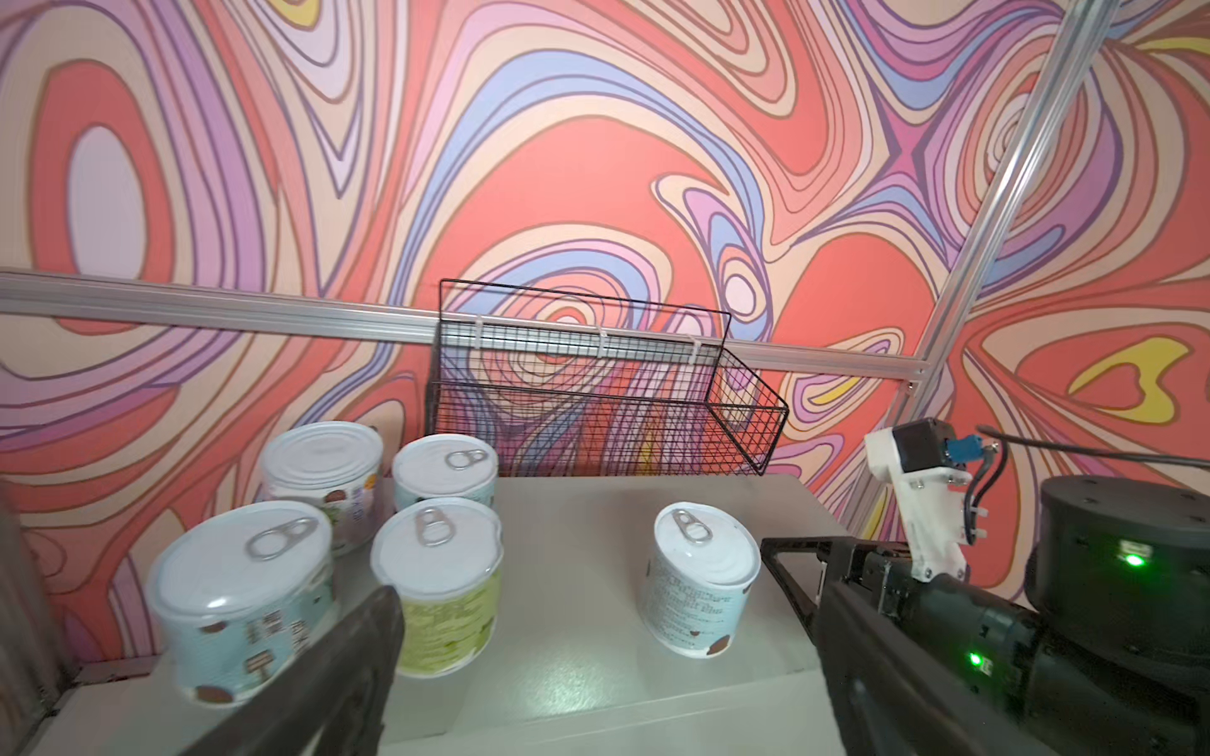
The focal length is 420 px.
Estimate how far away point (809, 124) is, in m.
0.551
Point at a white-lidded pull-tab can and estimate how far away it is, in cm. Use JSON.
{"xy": [703, 565], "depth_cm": 27.9}
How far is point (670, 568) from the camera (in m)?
0.277
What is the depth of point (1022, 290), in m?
0.617
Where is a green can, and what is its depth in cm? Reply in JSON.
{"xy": [438, 549], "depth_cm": 25.4}
